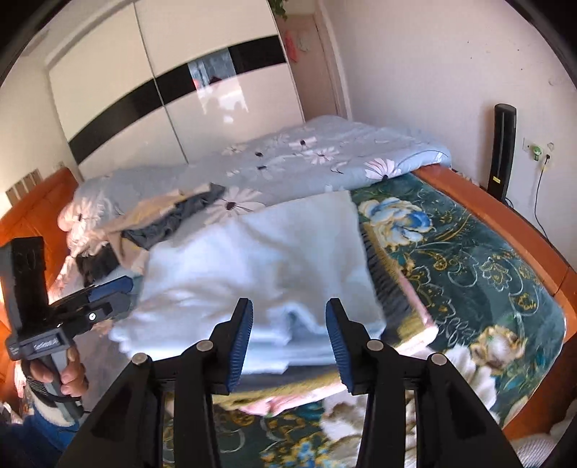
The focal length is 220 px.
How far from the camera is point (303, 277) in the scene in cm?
17.3

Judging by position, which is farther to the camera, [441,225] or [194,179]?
[194,179]

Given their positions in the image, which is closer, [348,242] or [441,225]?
[348,242]

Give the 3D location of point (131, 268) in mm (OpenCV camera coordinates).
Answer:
(-501, 64, 579)

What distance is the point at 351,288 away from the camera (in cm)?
15.4

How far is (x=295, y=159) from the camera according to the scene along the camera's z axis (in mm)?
784

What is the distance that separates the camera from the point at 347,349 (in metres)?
0.081

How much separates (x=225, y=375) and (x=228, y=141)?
6.136ft

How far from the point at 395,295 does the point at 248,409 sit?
25.8 cm

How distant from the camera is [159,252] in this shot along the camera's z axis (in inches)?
9.97

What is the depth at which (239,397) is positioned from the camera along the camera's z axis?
0.209 m

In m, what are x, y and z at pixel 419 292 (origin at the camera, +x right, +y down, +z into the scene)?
(0.227, 0.077, 0.329)

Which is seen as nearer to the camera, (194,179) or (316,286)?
(316,286)

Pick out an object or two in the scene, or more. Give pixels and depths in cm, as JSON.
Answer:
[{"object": "daisy quilt", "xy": [324, 158], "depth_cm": 70.7}, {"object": "pale blue garment", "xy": [259, 273], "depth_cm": 18.4}, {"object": "green floral blanket", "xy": [468, 252], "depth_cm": 34.4}]

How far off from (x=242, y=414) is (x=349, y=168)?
0.649m

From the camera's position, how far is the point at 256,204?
0.595 metres

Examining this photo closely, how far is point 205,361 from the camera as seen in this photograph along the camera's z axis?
0.072 meters

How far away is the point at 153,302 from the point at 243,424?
0.224 m
